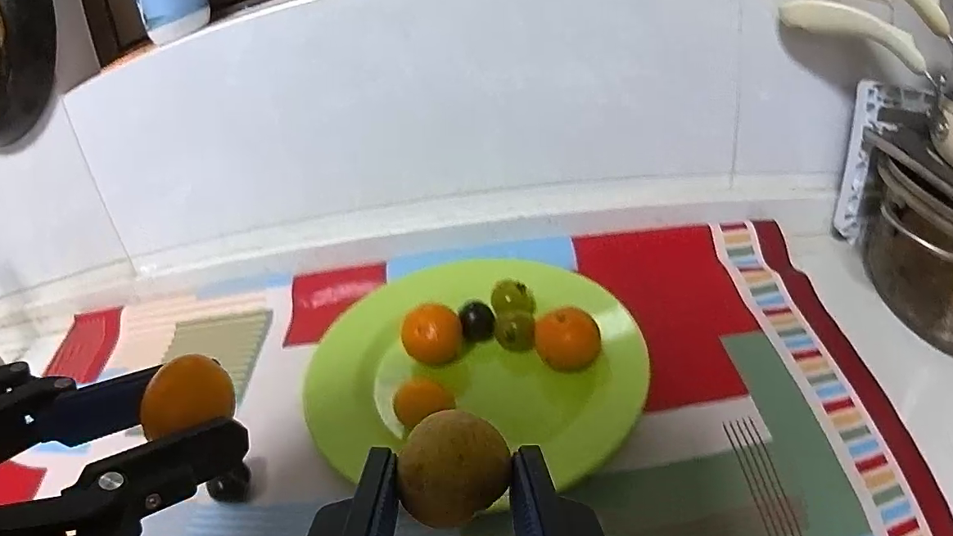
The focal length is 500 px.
**Question:** If the camera faces along -z, as in OpenGL, which would have the larger z coordinate, the dark grape near (x=476, y=321) or the brownish round fruit near (x=453, y=475)?
**Answer:** the brownish round fruit

**Question:** In a depth image where larger numbers mean farther from the camera, which would have the larger value, the brownish round fruit near (x=453, y=475) or the dark grape near (x=476, y=321)?
**Answer:** the dark grape

